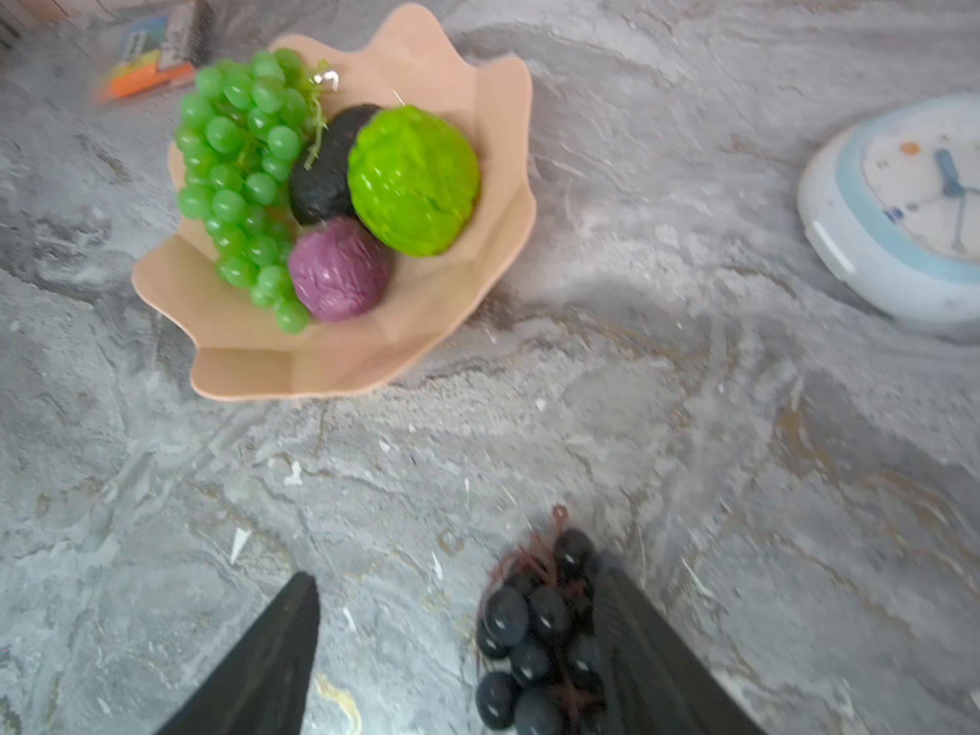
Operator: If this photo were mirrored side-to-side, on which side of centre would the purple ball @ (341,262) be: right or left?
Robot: Right.
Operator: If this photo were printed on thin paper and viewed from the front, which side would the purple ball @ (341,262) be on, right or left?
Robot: Left.
